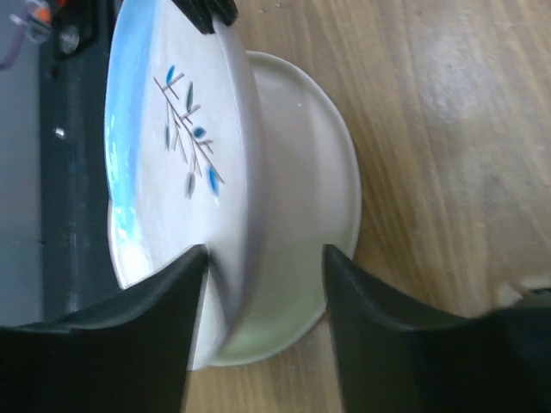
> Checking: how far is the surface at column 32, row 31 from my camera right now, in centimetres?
41.8 centimetres
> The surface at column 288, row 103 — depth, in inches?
8.6 inches
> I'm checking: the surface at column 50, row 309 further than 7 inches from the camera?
yes
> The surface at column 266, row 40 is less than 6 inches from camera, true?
no
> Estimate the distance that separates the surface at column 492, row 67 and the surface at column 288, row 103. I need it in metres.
0.113 metres
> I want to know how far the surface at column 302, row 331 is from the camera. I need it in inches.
8.0 inches
